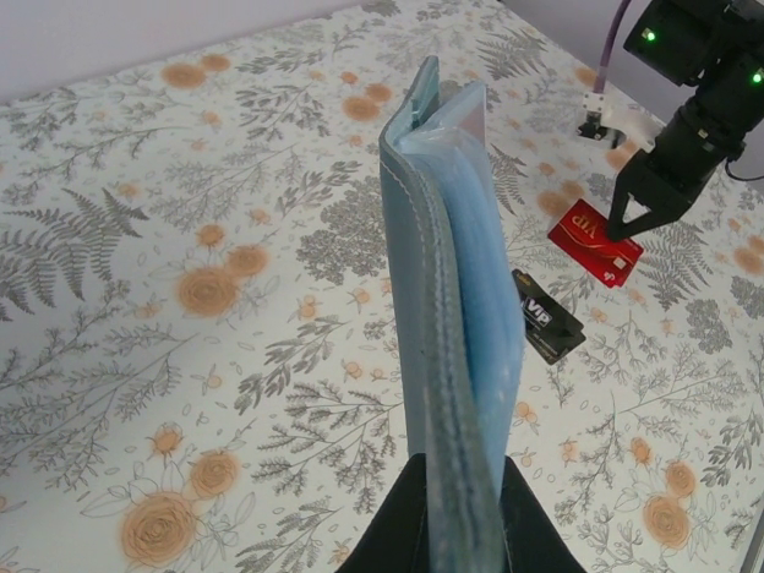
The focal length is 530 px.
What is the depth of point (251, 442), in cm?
36.0
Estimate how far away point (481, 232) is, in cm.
9.9
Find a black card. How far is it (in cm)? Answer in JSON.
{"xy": [552, 325], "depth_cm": 49.0}
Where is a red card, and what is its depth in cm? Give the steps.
Position in the image: (607, 257)
Opposite edges: (564, 217), (629, 271)
Size in pixels = sqrt((629 - 564)**2 + (271 - 217)**2) = 85 px
True size ~ 8.9 cm
Depth = focal length * true size / size in pixels = 530 * 8.9 / 85 = 55.5 cm
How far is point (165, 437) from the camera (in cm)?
34.7
